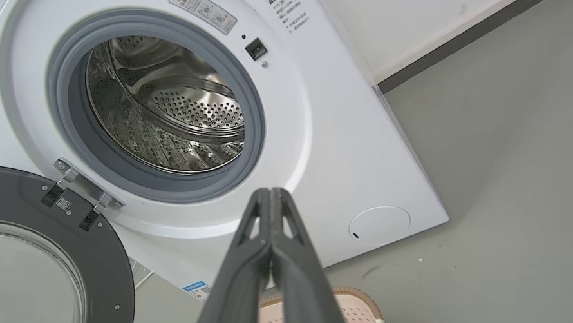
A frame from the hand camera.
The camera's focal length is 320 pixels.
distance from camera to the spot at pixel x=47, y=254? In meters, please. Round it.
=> 0.48m, roughly.
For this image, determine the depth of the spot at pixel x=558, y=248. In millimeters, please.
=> Maybe 504mm.
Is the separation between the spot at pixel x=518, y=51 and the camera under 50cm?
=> no
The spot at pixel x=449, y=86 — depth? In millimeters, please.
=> It's about 934mm away.
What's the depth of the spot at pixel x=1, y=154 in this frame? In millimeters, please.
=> The depth is 517mm.
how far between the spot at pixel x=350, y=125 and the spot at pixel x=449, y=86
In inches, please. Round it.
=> ~24in
